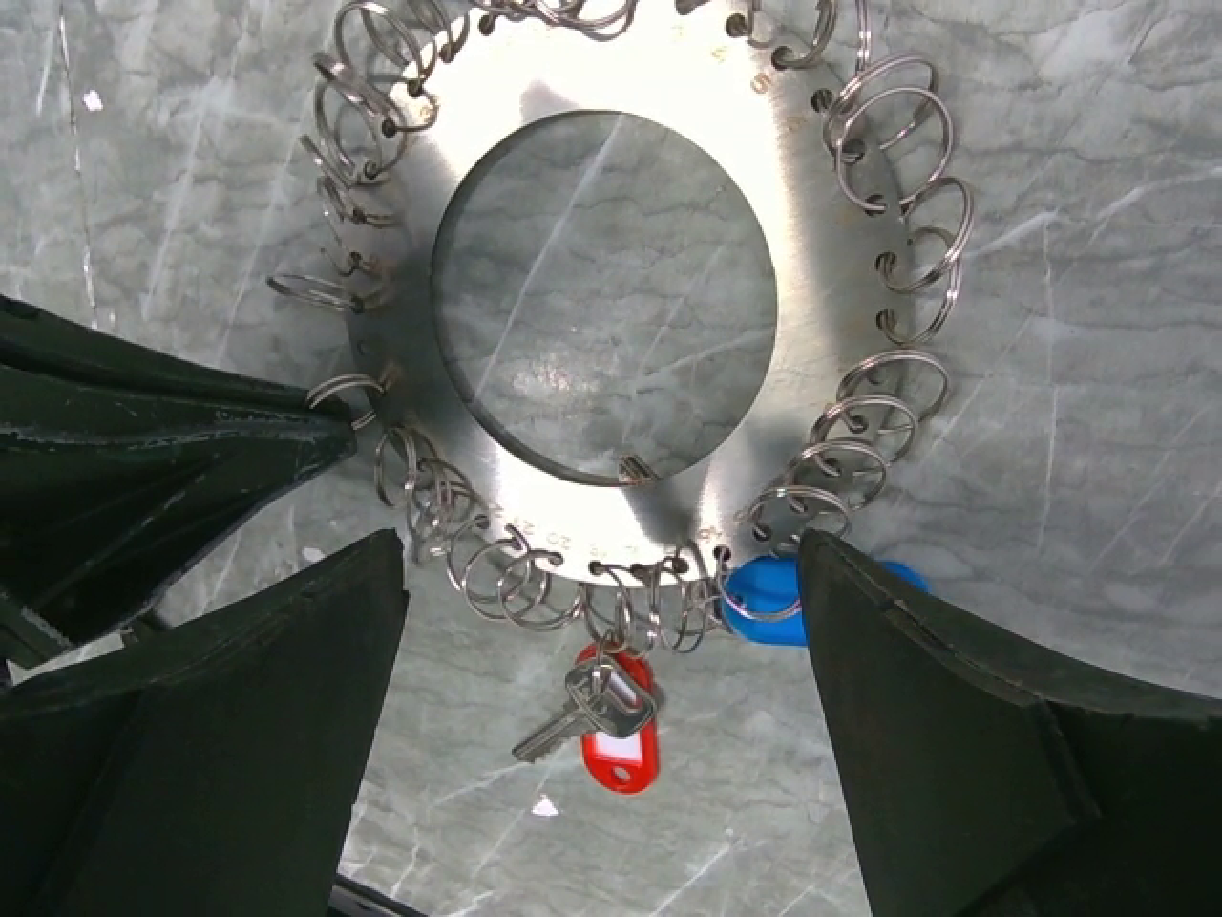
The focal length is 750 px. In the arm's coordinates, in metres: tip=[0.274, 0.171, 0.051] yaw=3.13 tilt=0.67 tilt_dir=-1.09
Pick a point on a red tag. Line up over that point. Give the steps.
Red tag: pixel (621, 765)
Going straight down, the gripper lands at: (663, 484)
Gap right in the picture ≈ -0.011 m
Gap up in the picture ≈ -0.086 m
Picture right, in the arm's axes = (cos(yaw), sin(yaw)) = (cos(3.13), sin(3.13)) = (-1.000, 0.012)
Picture up, in the arm's axes = (-sin(yaw), cos(yaw)) = (-0.012, -1.000)
Move = gap right × picture right + gap up × picture up = -0.011 × (-1.000, 0.012) + (-0.086) × (-0.012, -1.000) = (0.012, 0.086) m
New position = tip + move = (0.274, 0.171) + (0.012, 0.086) = (0.286, 0.257) m
Length of the move = √(0.012² + 0.086²) = 0.087 m
Lined up to begin with (within 0.02 m)? 0.087 ≥ 0.02, so no
